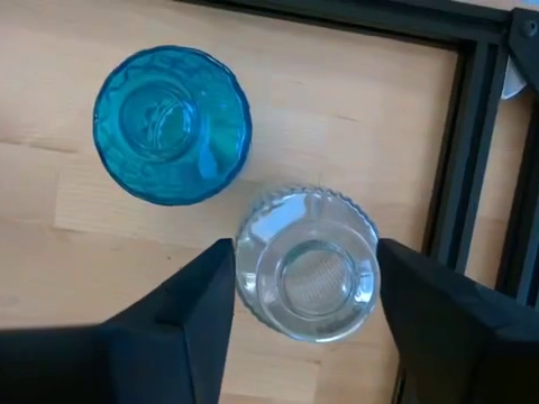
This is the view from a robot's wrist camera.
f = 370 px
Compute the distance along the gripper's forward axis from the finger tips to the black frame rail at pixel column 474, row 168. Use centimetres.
Approximately 11.7 centimetres.

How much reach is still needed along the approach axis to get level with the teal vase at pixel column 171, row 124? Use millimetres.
Approximately 42 millimetres.

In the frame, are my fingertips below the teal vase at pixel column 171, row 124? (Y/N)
Y.

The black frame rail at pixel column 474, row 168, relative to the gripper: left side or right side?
Right.

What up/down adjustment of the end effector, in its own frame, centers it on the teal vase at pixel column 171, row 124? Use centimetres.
3.4 centimetres up.

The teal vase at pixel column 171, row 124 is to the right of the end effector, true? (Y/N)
N.

